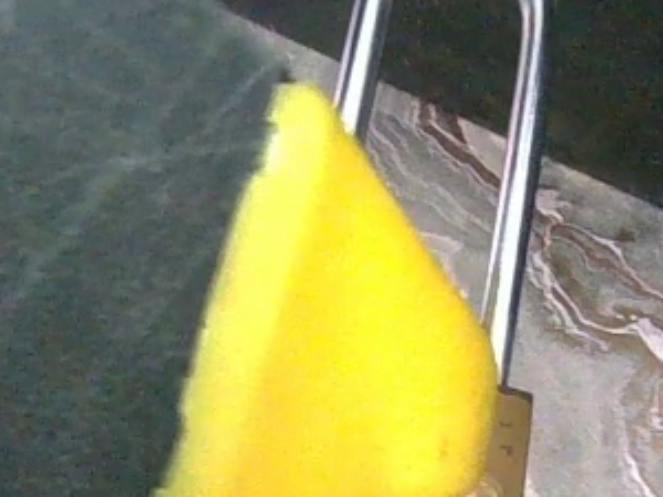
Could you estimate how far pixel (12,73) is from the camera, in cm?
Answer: Approx. 5.3 centimeters
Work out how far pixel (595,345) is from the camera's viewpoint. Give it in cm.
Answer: Approx. 13.3 centimeters
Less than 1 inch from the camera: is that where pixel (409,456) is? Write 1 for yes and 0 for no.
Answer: 0
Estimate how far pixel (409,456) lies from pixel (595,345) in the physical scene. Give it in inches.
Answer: Approx. 2.8 inches
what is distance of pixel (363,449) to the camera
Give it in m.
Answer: Approx. 0.067 meters
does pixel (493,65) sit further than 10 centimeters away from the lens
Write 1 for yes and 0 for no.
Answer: 1
